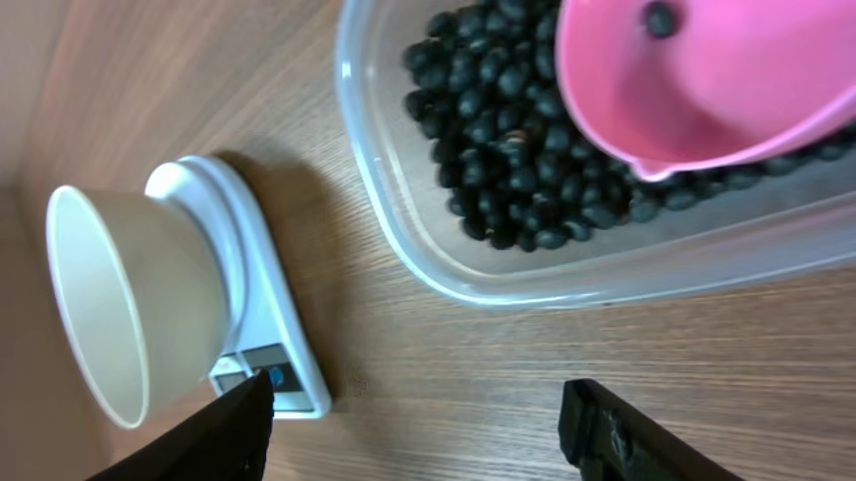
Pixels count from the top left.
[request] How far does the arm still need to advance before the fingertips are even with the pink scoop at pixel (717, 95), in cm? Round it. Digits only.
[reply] 5
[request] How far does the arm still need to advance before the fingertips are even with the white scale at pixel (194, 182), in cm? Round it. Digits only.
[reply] 22
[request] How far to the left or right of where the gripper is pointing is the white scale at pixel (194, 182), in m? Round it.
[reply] 0.16 to the left
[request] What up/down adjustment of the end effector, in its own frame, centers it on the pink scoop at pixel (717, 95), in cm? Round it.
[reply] 6 up
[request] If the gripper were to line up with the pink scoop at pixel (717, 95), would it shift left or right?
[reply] right
